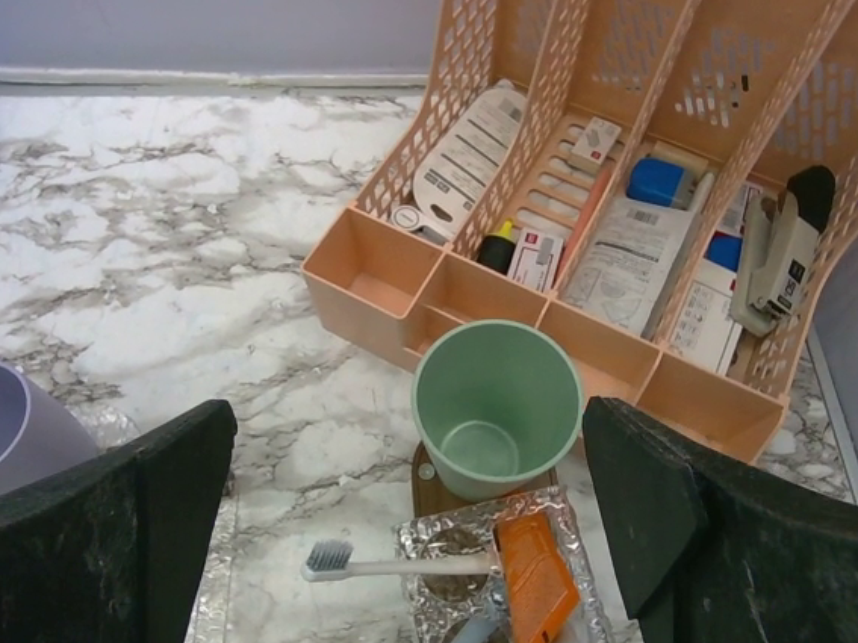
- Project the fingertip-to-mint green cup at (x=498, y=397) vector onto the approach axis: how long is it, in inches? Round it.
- about 5 inches
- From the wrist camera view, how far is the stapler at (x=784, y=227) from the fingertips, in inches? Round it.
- about 17 inches
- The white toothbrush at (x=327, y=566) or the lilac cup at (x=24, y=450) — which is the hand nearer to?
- the white toothbrush
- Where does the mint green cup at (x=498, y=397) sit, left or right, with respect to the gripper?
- right
